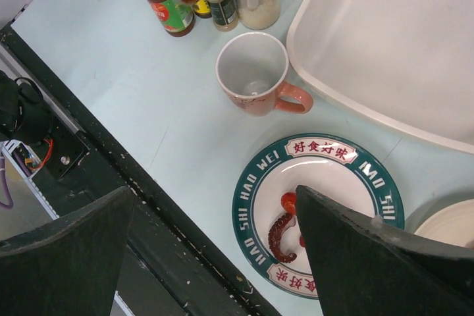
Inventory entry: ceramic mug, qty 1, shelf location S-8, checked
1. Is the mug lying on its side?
No, it's upright.
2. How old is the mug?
Can't tell from the photo.
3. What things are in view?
A mug, a blue-rimmed plate with small red and brown items on it, part of another pale dish, a large white bin, some jars or bottles, and dark gripper parts.
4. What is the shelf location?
S-8
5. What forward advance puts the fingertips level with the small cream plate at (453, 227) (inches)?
2.2 in
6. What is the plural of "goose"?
Geese
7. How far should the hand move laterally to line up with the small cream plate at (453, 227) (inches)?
Right: 10.5 in
